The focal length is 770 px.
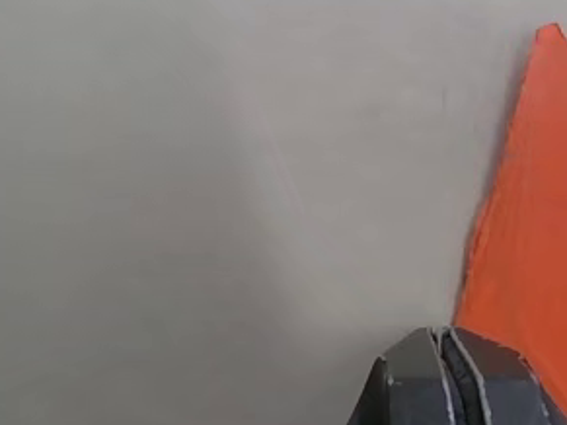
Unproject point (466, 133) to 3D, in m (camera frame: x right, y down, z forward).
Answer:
(0.030, -0.013, 0.126)

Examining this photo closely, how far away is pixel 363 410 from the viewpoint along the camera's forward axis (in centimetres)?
7.3

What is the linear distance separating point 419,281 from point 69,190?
5.0 centimetres

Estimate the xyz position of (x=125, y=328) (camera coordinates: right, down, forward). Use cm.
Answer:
(-2.0, 1.5, 9.9)

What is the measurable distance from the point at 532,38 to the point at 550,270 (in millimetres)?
44

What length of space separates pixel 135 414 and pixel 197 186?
0.109 feet

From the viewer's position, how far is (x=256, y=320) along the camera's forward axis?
10.4 cm

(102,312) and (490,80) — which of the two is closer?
(102,312)

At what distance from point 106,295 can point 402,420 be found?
0.048m

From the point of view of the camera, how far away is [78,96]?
11.3 cm

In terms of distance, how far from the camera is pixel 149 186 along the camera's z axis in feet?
0.359

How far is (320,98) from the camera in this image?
122 mm

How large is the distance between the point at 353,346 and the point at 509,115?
1.99 inches

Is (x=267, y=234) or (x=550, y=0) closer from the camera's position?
(x=267, y=234)

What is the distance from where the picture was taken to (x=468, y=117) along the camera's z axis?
0.127m

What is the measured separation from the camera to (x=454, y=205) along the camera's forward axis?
12.0cm

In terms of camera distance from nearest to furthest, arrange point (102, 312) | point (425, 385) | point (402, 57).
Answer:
1. point (425, 385)
2. point (102, 312)
3. point (402, 57)

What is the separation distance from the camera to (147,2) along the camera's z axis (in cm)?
12.2

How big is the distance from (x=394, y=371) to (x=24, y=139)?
0.202 feet

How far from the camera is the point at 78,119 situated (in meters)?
0.112

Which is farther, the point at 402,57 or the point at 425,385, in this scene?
the point at 402,57

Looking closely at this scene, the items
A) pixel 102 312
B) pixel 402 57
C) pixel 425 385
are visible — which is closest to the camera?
pixel 425 385

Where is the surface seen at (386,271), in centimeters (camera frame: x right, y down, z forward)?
(1.5, 0.9, 11.2)
